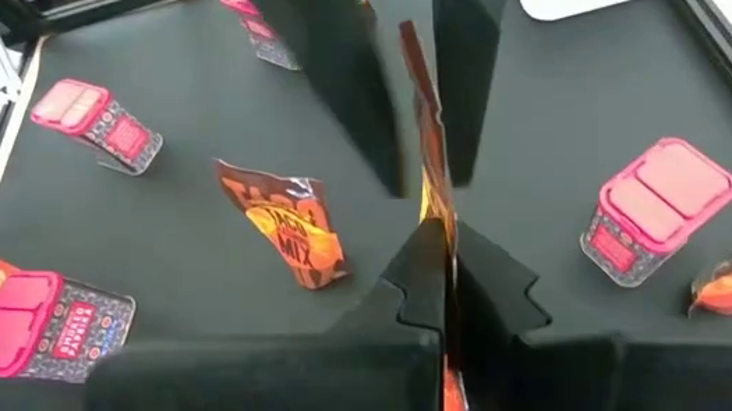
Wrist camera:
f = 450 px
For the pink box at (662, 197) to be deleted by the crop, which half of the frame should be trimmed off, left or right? right
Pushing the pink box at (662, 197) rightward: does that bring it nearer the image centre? no
